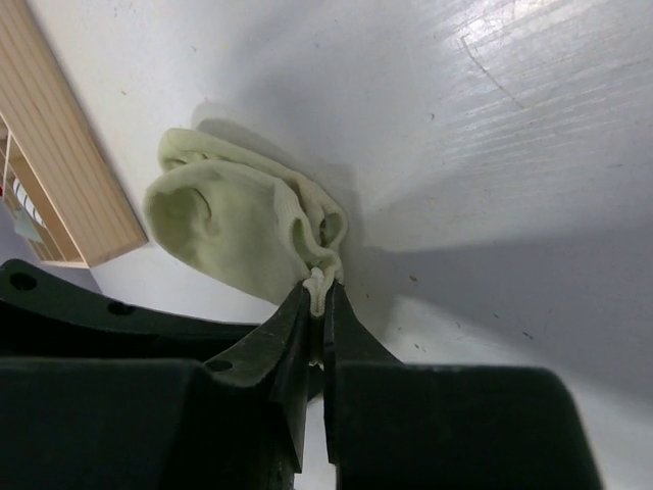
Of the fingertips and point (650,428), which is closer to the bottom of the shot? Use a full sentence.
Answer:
Point (650,428) is nearer the bottom of the shot than the fingertips.
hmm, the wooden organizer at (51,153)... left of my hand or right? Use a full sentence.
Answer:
From the hand's current position, the wooden organizer at (51,153) is to the left.
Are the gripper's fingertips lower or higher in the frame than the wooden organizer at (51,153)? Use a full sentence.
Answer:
In the frame, the gripper's fingertips appear lower than the wooden organizer at (51,153).
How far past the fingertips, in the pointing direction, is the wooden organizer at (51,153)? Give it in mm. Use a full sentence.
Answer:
Along where the gripper points, the separation between its tips and the wooden organizer at (51,153) is 158 millimeters.
